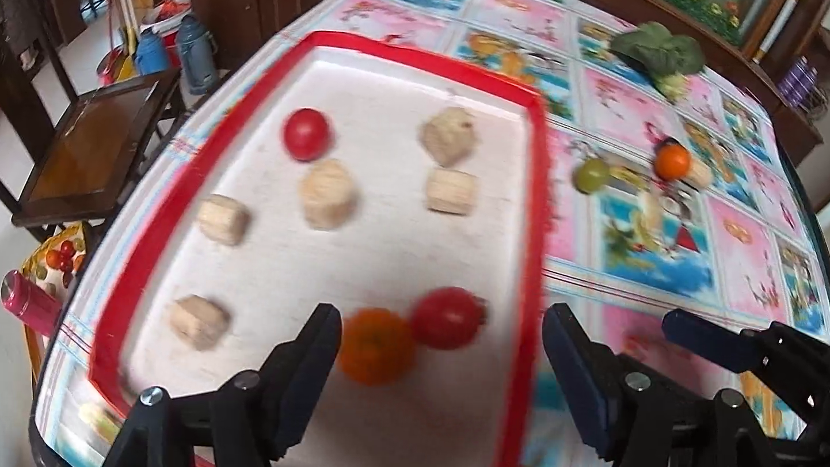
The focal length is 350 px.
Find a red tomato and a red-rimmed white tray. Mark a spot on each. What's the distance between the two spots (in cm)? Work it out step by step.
Red tomato: at (446, 316), depth ≈ 14.9 cm
Red-rimmed white tray: at (418, 457), depth ≈ 13.2 cm
Difference in the image plane ≈ 6.6 cm
Depth difference = 14.9 - 13.2 = 1.7 cm
Straight-line distance = sqrt(difference in the image plane^2 + depth difference^2) = sqrt(6.6^2 + 1.7^2) = 6.8 cm
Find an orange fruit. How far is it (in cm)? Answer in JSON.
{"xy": [376, 348], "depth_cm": 13.2}
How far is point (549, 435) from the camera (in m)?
0.148
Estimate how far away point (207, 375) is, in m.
0.131
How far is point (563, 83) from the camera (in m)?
0.331
